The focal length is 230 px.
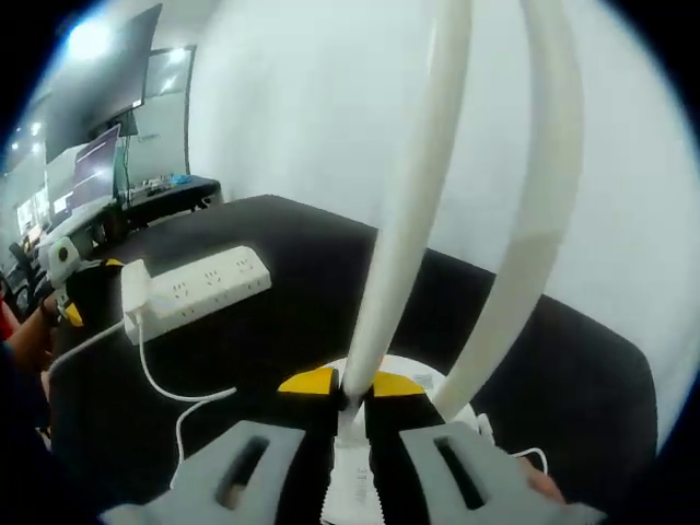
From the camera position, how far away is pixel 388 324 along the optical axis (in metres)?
0.07

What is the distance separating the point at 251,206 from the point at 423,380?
653 millimetres

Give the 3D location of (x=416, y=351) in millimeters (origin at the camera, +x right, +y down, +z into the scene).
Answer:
(63, 85, 207)

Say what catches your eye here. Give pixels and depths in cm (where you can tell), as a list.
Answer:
- white desk lamp (411,197): 4.9 cm
- strip (208,284): 23.1 cm
- plug (137,290)
- thin cord (161,389)

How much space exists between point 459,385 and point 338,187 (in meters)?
0.52

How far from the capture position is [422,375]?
0.538ft

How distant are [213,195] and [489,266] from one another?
1.45 metres

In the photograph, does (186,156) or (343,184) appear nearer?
(343,184)

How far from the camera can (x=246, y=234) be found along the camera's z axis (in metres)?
0.44

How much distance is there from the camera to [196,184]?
1.16 metres

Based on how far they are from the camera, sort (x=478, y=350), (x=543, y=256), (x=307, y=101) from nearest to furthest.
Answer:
(x=543, y=256)
(x=478, y=350)
(x=307, y=101)

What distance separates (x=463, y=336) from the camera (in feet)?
0.73

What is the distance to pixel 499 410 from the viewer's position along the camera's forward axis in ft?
0.45

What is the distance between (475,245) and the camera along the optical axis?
1.172ft

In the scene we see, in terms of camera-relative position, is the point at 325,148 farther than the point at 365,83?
Yes

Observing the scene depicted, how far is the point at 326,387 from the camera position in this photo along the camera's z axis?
0.08m

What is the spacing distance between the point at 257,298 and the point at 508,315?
26.5cm

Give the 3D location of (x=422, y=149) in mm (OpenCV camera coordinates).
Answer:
(15, -25, 44)
